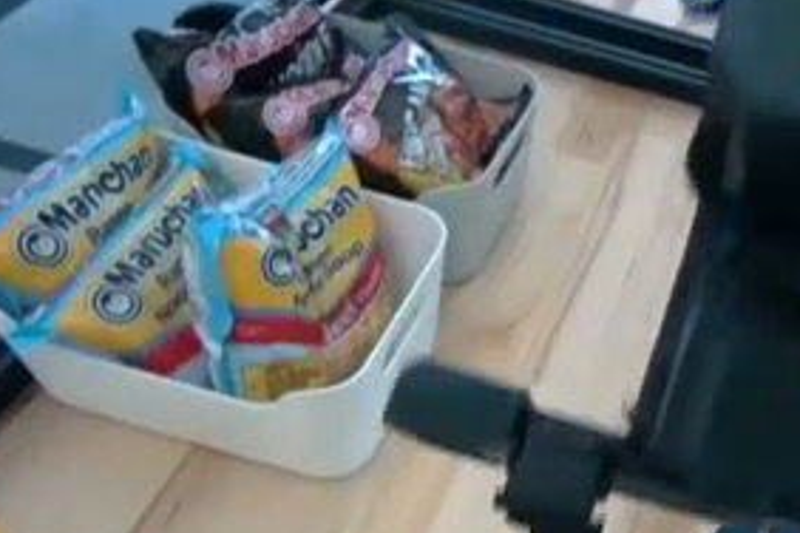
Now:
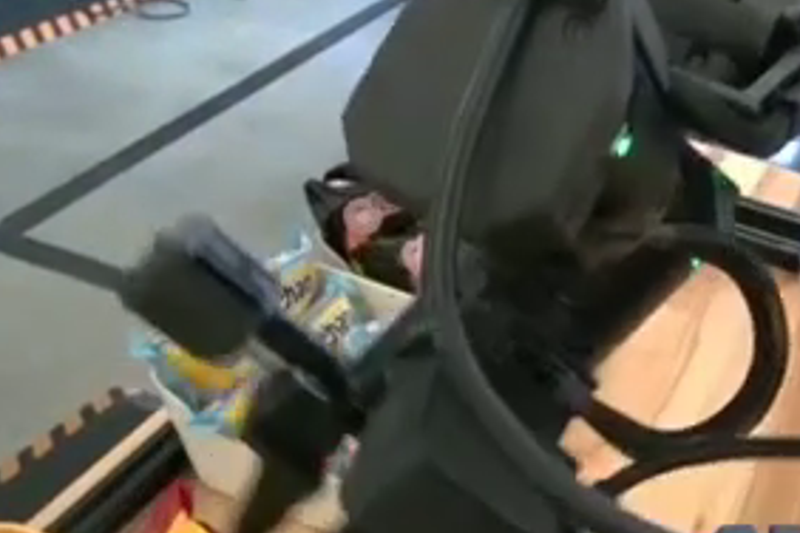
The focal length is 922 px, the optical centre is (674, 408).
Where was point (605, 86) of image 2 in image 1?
moved
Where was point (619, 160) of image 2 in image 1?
moved
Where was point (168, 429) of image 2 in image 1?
out of view
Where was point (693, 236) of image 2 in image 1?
moved
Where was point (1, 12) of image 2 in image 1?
out of view
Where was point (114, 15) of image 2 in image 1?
out of view
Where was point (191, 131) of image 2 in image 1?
out of view
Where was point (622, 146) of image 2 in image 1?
moved
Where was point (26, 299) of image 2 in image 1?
out of view
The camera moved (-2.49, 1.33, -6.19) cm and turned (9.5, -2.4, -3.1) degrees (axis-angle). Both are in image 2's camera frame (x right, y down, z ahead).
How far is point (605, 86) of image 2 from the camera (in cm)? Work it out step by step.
Match in image 1: it moved, so can't triangulate
Estimated depth ≈ 21.3 cm
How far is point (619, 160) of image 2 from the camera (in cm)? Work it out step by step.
Match in image 1: it moved, so can't triangulate
Estimated depth ≈ 22.4 cm
